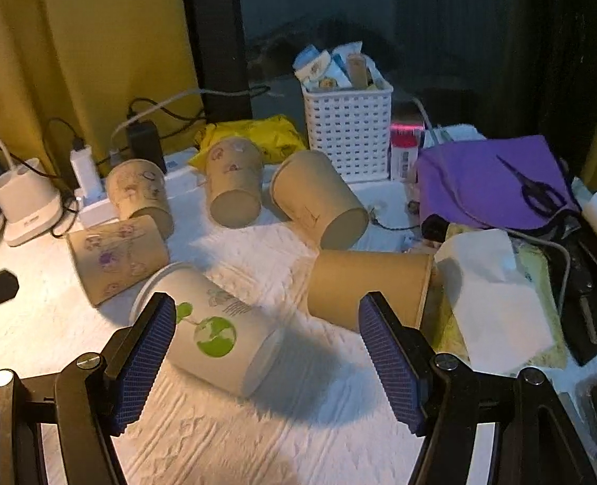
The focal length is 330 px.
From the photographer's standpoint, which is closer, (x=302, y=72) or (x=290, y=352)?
(x=290, y=352)

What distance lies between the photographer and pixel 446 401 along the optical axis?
6.5 centimetres

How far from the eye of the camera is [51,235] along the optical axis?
33.3 centimetres

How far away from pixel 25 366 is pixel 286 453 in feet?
0.77

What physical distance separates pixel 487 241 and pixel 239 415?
212 mm

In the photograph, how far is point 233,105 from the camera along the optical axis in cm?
42.2

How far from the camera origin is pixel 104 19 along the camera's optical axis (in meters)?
0.26

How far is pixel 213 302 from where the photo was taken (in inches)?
7.48

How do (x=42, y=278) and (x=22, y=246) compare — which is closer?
(x=42, y=278)

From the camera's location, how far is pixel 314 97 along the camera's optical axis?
31.9cm

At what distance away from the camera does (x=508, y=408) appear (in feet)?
0.22

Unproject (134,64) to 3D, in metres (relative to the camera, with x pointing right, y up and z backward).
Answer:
(-0.198, 0.216, -0.315)

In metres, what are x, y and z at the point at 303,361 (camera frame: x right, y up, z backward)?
(0.005, -0.085, -0.221)

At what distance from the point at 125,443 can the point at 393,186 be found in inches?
14.59

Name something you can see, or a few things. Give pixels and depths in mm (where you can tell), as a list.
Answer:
- white basket (348, 124): 339 mm
- white table (246, 472): 162 mm
- plain brown cup (369, 285)

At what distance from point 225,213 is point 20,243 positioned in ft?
0.98

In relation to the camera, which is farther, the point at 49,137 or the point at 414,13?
the point at 414,13

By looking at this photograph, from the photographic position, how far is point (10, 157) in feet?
1.01
